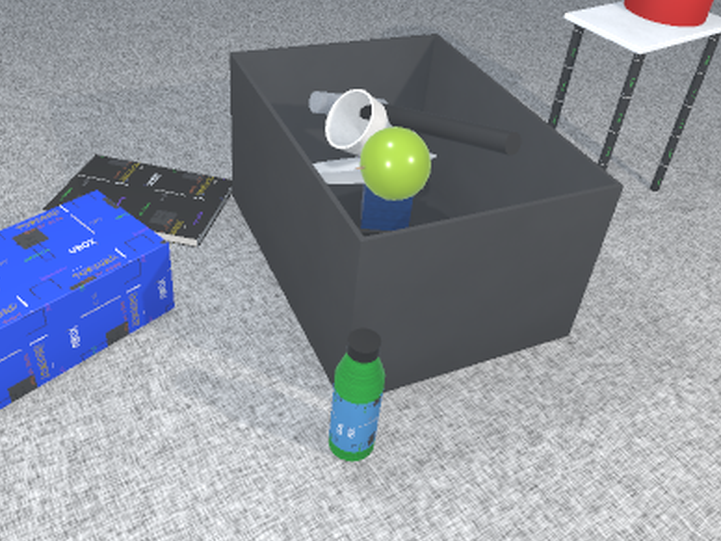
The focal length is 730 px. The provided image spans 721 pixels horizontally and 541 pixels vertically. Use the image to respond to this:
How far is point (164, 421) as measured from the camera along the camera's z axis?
0.743 metres

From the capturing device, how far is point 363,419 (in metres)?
0.684

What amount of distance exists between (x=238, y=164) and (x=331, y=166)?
0.408 feet

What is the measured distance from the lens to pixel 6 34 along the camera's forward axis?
1.378 metres

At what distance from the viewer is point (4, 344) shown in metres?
0.699

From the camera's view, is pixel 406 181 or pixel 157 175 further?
pixel 157 175

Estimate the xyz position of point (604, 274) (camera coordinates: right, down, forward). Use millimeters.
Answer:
(333, 4, 982)

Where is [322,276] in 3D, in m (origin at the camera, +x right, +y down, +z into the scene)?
(-0.038, 0.005, 0.748)

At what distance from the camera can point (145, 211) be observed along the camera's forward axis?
3.203 feet

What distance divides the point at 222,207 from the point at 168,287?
0.703 feet

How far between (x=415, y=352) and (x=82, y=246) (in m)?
0.370

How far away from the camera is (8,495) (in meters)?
0.669

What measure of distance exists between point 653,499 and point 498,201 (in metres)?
0.403

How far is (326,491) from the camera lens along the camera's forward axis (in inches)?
27.47

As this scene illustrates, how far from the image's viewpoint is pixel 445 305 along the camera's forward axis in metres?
0.742
